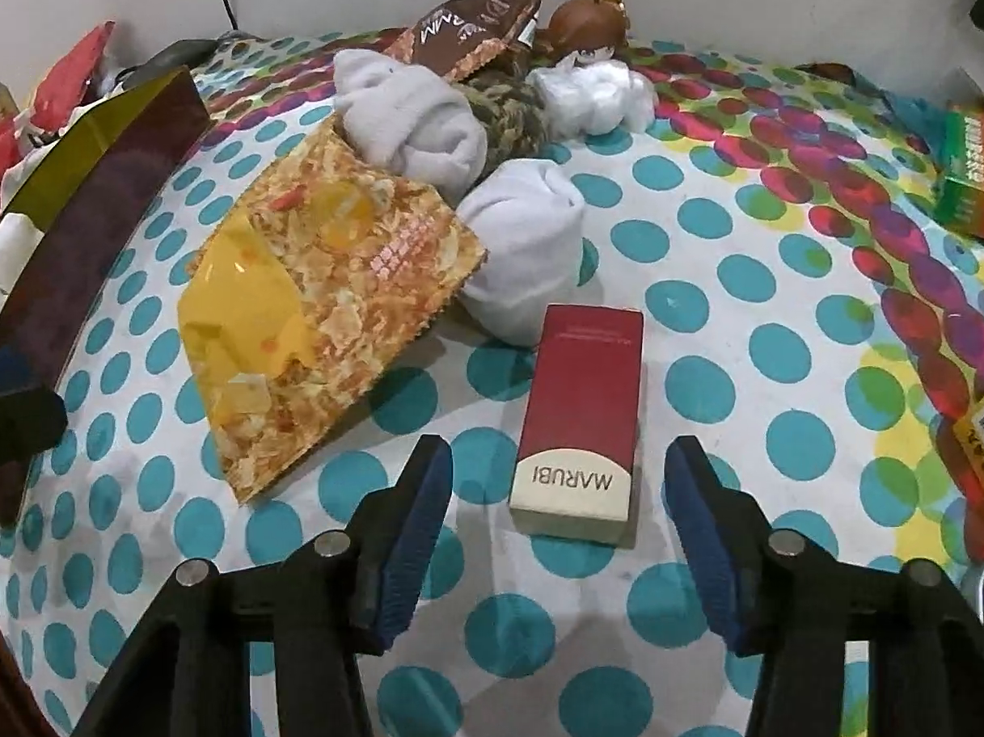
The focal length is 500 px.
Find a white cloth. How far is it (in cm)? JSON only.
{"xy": [525, 214], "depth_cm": 14.4}
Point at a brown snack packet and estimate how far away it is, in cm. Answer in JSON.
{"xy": [332, 262], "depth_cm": 14.4}
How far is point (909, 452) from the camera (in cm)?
13.6
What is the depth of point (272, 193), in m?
0.15
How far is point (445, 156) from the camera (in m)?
0.16
